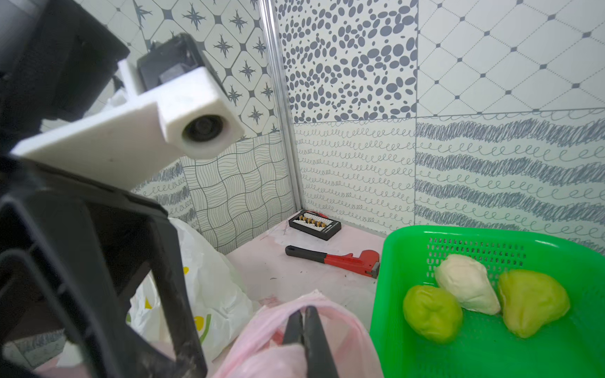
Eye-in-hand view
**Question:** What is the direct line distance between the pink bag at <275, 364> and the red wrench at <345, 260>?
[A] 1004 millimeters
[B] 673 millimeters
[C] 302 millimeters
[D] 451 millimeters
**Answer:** [D]

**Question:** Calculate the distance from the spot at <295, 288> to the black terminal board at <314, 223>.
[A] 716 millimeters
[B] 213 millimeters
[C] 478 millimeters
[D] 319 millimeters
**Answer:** [B]

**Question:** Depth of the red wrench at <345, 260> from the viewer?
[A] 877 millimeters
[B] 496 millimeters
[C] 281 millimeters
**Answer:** [B]

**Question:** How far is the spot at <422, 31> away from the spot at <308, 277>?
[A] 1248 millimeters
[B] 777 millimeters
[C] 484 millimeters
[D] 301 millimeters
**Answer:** [C]

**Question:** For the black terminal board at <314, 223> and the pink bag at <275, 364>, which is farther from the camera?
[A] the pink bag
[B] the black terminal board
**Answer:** [B]

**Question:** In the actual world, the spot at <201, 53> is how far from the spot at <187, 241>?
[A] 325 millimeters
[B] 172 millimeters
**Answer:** [A]

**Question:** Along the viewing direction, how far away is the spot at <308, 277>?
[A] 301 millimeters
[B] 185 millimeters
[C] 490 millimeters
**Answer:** [C]

